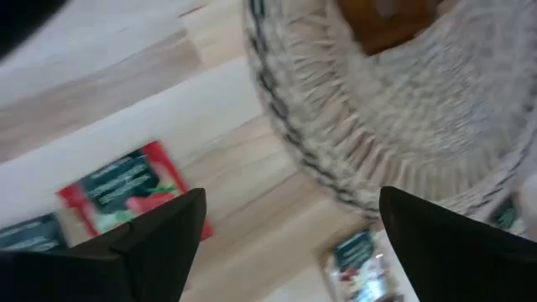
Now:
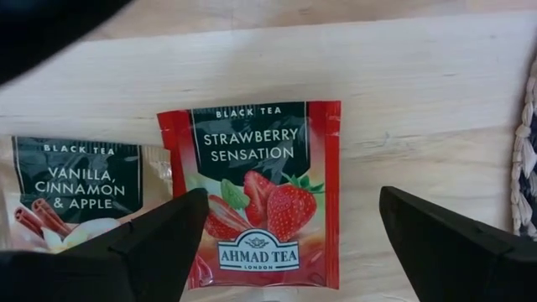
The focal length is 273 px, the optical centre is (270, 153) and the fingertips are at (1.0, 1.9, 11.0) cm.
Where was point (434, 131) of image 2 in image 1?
[224, 132]
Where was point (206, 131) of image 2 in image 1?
[92, 188]
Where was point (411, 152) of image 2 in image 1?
[218, 148]
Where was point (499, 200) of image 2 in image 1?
[282, 153]
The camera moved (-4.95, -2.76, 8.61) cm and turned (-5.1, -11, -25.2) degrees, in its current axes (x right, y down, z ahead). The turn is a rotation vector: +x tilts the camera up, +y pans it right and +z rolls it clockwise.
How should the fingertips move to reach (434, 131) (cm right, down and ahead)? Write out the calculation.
Same point in image 1: (224, 132)
Lens distortion: small
Without the rotation = (224, 132) rotated by (5.1, 11, 25.2) degrees = (294, 102)
Parallax in x = 294 - 434 = -140 px
Pixels from centre = 294 - 270 = 24 px
Depth = (focal length × move right - pixels from centre × move ahead) / parallax = (273 × (-4.95) - 24 × 8.61) / (-140) = (-1351.35 - 206.64) / (-140) = -1557.99 / (-140) = 11.1 cm
Right of the camera = (x - centre x) × depth / focal length = (434 - 270) × 11.1 / 273 = 6.7 cm
Down from the camera = (y - centre y) × depth / focal length = (131 - 153) × 11.1 / 273 = -0.9 cm
From the fingertips = (right, down, depth) - fingertips = (6.7, -0.9, 11.1) - (1.0, 1.9, 11.0) = (5.7, -2.8, 0.1) cm
If I closed now, would that point be between the fingertips? no
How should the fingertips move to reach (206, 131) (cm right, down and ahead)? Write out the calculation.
Same point in image 1: (92, 188)
Lens distortion: small
Without the rotation = (92, 188) rotated by (5.1, 11, 25.2) degrees = (164, 101)
Parallax in x = 164 - 206 = -42 px
Pixels from centre = 164 - 270 = -106 px
Depth = (focal length × move right - pixels from centre × move ahead) / parallax = (273 × (-4.95) - (-106) × 8.61) / (-42) = (-1351.35 - (-912.66)) / (-42) = -438.69 / (-42) = 10.4 cm
Right of the camera = (x - centre x) × depth / focal length = (206 - 270) × 10.4 / 273 = -2.4 cm
Down from the camera = (y - centre y) × depth / focal length = (131 - 153) × 10.4 / 273 = -0.8 cm
From the fingertips = (right, down, depth) - fingertips = (-2.4, -0.8, 10.4) - (1.0, 1.9, 11.0) = (-3.4, -2.7, -0.6) cm
If I closed now, would that point be between the fingertips? no
